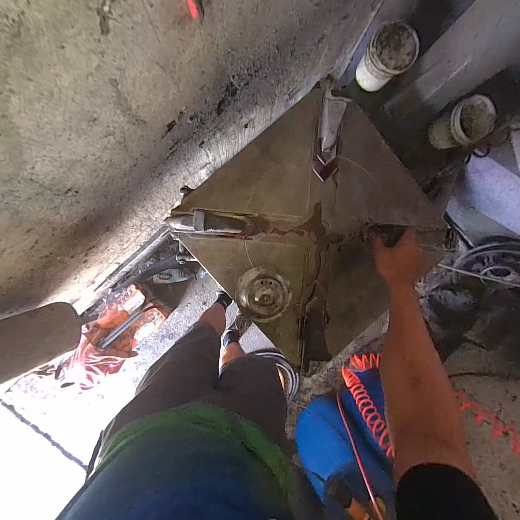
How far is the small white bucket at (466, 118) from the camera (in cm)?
75.4
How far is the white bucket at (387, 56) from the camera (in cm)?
71.9
